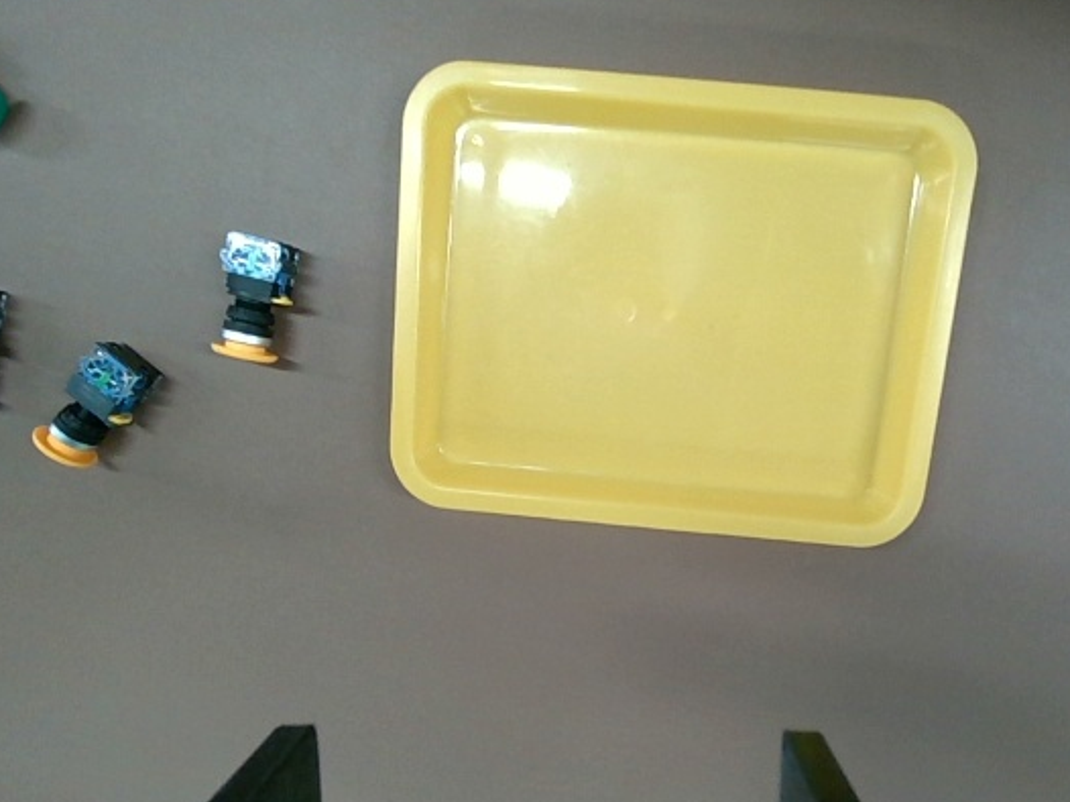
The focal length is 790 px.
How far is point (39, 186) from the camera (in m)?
0.501
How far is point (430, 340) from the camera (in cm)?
49.8
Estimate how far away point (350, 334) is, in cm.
51.1
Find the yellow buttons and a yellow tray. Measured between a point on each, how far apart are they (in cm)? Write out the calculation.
Yellow buttons: pixel (98, 404), depth ≈ 49.5 cm
Yellow tray: pixel (418, 296), depth ≈ 47.5 cm
Difference in the image plane ≈ 21.8 cm
Depth difference = 49.5 − 47.5 = 2.0 cm
Distance = √(difference in the image plane² + depth difference²) = √(21.8² + 2.0²) = 21.9 cm
